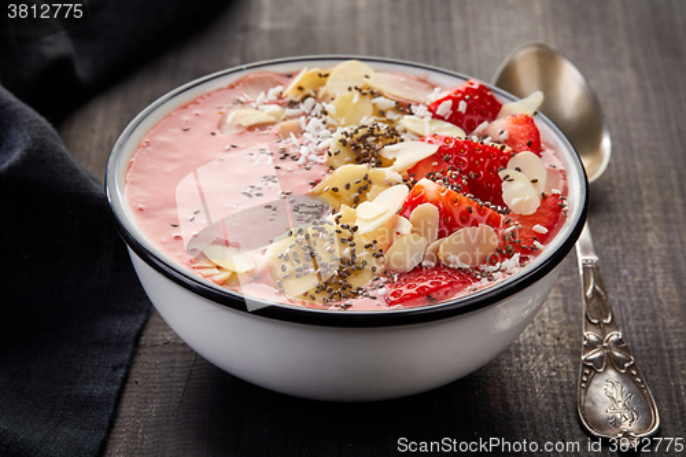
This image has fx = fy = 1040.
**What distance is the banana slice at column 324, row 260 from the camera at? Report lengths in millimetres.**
Estimated at 303 millimetres.

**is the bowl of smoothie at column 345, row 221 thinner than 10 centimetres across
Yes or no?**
No

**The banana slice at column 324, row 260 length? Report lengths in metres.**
I make the banana slice at column 324, row 260 about 0.033 metres.

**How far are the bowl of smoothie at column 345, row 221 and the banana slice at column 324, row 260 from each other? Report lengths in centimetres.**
Approximately 1.8 centimetres.

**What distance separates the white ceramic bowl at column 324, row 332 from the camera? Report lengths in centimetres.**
28.4 centimetres or so.

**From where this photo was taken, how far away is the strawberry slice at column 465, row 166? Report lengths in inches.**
About 13.1 inches from the camera.

